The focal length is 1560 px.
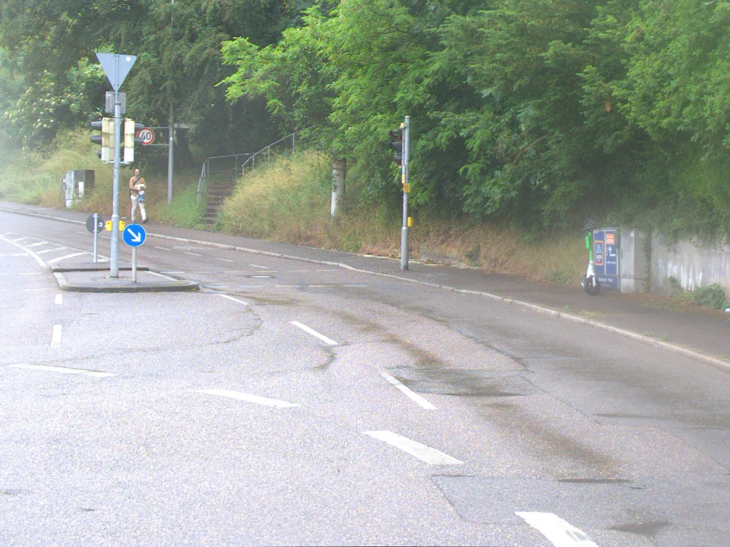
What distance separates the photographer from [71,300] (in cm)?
2523

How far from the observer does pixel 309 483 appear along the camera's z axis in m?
9.44

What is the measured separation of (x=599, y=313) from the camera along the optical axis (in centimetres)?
2286

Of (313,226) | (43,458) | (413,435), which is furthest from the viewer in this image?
(313,226)

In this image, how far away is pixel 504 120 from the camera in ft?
103

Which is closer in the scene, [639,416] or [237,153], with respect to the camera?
[639,416]

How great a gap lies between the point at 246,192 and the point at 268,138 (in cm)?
425

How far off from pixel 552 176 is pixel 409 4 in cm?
579

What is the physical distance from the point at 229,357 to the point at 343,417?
4.72m

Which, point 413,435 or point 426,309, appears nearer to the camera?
point 413,435

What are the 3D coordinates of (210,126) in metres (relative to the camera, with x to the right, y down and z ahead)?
(-5.14, -4.85, 51.94)

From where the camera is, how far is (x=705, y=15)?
2055cm

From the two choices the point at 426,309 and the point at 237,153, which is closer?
the point at 426,309

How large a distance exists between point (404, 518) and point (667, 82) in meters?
13.7

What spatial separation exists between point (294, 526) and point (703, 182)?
17.1m

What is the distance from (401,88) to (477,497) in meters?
26.8

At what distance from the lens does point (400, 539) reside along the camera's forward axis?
25.5ft

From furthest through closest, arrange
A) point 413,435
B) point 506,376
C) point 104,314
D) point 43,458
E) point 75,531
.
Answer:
1. point 104,314
2. point 506,376
3. point 413,435
4. point 43,458
5. point 75,531

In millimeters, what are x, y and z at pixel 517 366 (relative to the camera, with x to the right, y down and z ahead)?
(1613, 983, 16590)

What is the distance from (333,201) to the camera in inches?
1731

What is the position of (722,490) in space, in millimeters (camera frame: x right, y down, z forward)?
(2159, 1307, 9437)

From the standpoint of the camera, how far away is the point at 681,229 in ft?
83.3

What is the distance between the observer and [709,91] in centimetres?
2014
